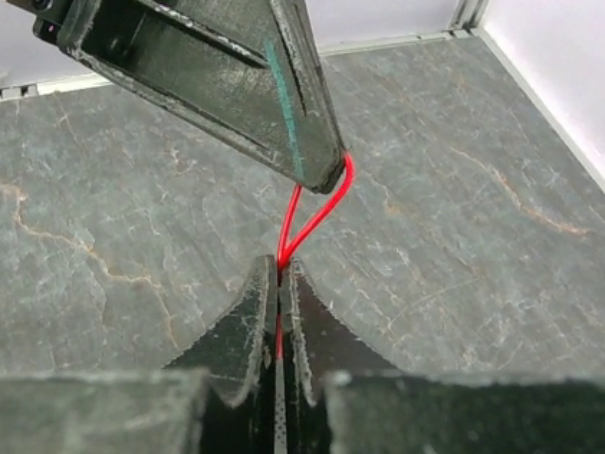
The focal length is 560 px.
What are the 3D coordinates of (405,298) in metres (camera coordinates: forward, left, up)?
(0.557, -0.101, -0.069)

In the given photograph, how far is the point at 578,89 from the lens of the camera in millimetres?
717

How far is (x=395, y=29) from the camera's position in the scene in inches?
33.97

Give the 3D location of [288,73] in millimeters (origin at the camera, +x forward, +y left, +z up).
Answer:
(148, 4, 41)

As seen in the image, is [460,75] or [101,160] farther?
[460,75]

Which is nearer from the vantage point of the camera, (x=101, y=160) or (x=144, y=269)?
(x=144, y=269)

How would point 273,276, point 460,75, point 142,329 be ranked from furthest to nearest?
point 460,75, point 142,329, point 273,276

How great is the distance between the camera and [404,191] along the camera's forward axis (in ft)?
2.074

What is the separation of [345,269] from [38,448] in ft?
1.766

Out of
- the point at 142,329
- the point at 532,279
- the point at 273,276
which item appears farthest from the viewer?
the point at 532,279

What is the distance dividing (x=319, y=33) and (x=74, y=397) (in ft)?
2.764

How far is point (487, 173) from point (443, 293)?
0.600 feet

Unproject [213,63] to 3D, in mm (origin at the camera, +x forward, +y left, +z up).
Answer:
(156, 25, 46)

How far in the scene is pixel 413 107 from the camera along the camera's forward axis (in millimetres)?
714

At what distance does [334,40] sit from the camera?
84.2 centimetres

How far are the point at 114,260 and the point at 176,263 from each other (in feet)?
0.194

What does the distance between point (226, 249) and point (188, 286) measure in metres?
0.054

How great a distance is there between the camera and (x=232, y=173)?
617mm

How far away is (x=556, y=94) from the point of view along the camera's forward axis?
2.453ft

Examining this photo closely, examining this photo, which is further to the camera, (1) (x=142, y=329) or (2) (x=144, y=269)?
(2) (x=144, y=269)

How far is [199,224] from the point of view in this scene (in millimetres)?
573

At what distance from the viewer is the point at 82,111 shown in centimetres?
64.0

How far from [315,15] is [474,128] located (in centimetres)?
27.8
